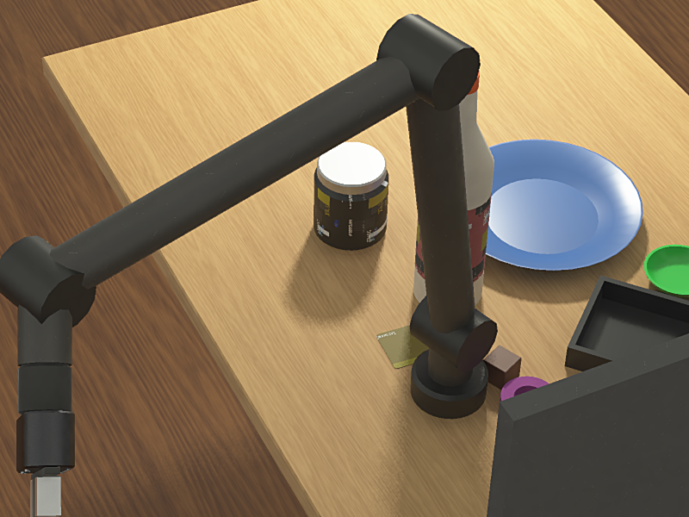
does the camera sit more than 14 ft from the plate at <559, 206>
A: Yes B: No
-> B
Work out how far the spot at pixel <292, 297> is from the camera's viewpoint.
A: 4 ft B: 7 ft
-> B
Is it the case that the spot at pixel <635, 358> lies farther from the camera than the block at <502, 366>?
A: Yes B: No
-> B
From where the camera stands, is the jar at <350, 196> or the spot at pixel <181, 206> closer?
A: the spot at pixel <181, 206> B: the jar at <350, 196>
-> A
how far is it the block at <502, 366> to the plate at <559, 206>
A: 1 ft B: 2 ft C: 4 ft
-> A
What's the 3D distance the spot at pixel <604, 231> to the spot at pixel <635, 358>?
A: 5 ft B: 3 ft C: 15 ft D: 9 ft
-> B
